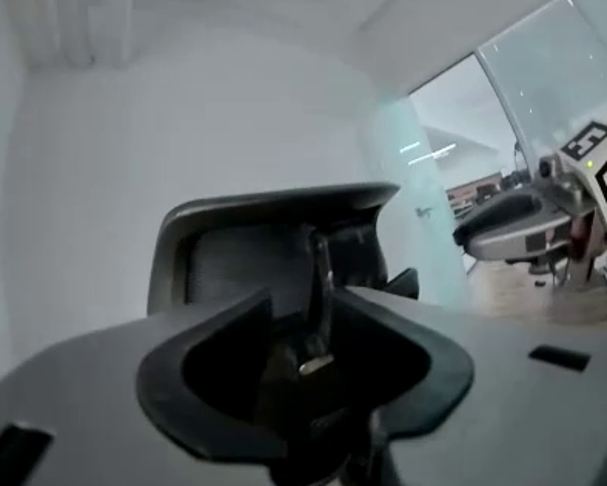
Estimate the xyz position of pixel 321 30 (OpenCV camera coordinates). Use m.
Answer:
(0.189, -2.134, 1.721)

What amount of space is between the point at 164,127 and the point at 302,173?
843 mm

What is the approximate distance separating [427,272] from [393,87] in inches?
82.21

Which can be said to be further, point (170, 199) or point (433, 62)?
point (433, 62)

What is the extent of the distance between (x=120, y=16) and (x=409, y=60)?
2.744m

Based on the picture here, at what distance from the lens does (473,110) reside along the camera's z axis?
207.3 cm

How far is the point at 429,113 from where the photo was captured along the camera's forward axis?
2384 millimetres

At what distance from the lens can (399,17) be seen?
1.723m

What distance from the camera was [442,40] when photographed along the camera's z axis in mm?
1636

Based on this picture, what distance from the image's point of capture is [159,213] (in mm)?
947

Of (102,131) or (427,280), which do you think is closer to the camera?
(102,131)

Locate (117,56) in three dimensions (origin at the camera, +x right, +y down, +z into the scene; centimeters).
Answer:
(-97.4, -87.9, 73.7)

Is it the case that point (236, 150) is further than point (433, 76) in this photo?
No

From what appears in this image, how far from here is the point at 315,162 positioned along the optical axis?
146.5 cm

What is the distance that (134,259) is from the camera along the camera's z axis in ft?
2.874

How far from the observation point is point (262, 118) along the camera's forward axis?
1.277 meters

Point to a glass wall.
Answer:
(549, 96)

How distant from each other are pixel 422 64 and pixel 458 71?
432 millimetres
